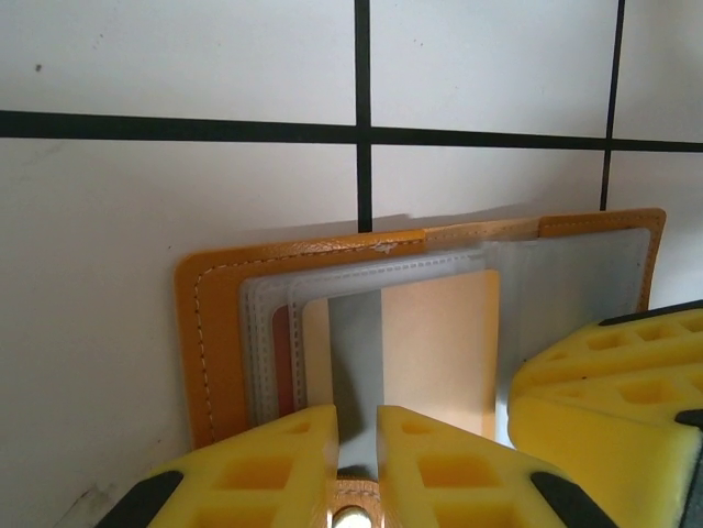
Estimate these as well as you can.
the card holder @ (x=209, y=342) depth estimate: 3 inches
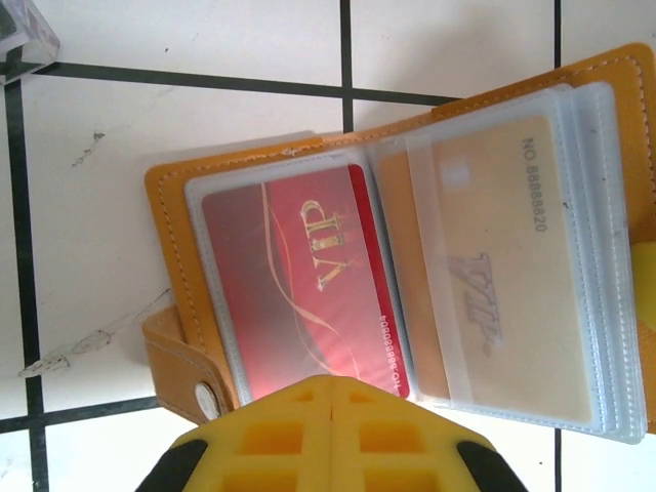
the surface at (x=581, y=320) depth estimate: 4 inches
